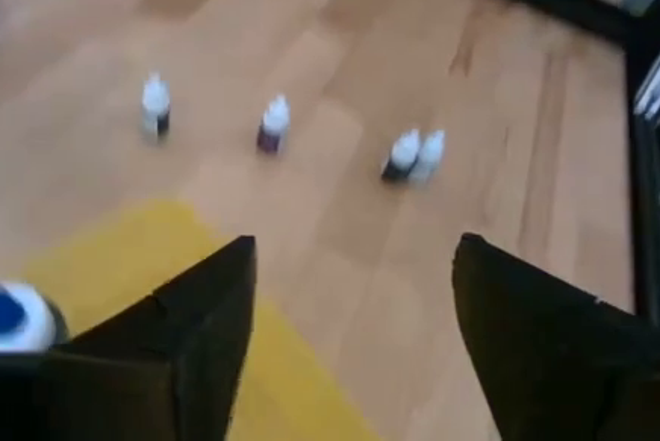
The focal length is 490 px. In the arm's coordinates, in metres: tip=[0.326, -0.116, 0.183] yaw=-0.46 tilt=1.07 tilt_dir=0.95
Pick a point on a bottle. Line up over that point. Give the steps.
Bottle: pixel (6, 319)
Spot straight below the gripper: (212, 437)
Error right in the image ≈ -0.086 m
Error up in the image ≈ 0.011 m
Image right, in the arm's axes = (cos(yaw), sin(yaw)) = (cos(-0.46), sin(-0.46)) = (0.896, -0.444)
Image up, in the arm's axes = (-sin(yaw), cos(yaw)) = (0.444, 0.896)
Move = error right × image right + error up × image up = -0.086 × (0.896, -0.444) + 0.011 × (0.444, 0.896) = (-0.072, 0.048) m
Target = tip + move = (0.326, -0.116) + (-0.072, 0.048) = (0.254, -0.068) m
Length of the move = √((-0.072)² + 0.048²) = 0.087 m
Lined up to begin with (within 0.02 m)? 0.087 ≥ 0.02, so no
